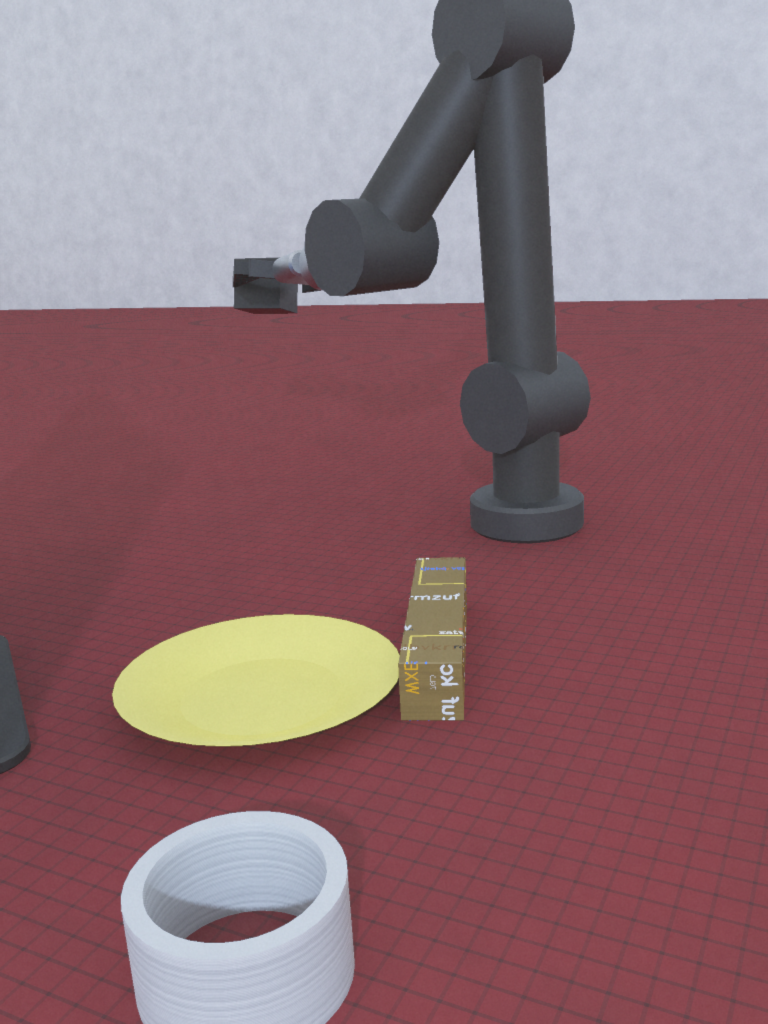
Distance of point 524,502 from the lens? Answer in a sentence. The camera is 935 mm from point 524,502.
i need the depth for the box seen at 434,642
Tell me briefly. About 625 mm.
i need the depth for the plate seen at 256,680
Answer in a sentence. It's about 669 mm away.
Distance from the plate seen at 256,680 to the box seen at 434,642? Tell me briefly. roughly 133 mm
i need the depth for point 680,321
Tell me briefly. Estimated at 2596 mm.
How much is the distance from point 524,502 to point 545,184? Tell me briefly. Around 295 mm, point to point.
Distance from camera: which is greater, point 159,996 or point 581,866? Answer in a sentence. Point 581,866 sits farther back.
